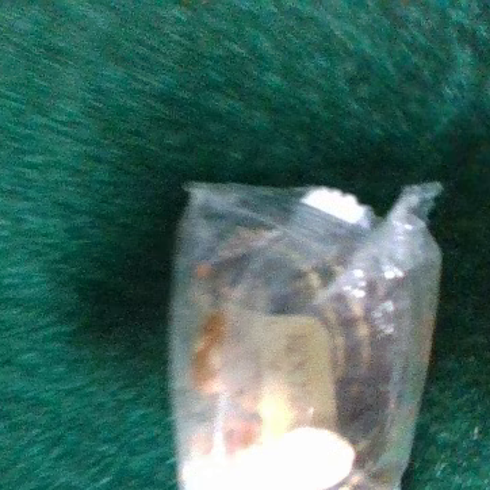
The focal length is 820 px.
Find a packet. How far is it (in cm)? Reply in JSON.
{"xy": [306, 294], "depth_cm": 12.7}
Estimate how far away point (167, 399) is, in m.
0.171
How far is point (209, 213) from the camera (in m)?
0.148
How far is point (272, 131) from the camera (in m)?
0.150
